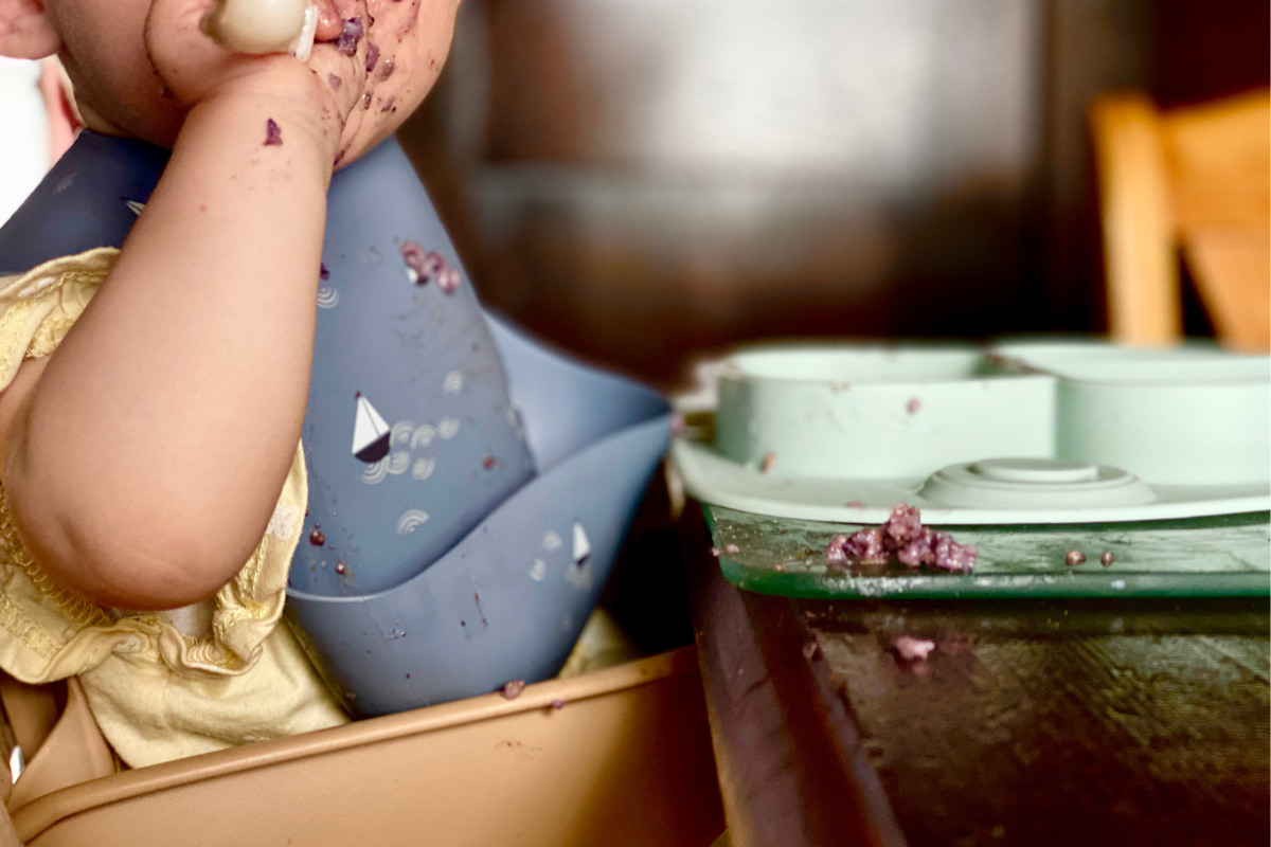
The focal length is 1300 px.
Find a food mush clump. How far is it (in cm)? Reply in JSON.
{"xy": [901, 543], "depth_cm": 37.0}
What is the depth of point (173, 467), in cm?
33.1
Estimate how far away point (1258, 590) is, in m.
0.34
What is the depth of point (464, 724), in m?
0.40
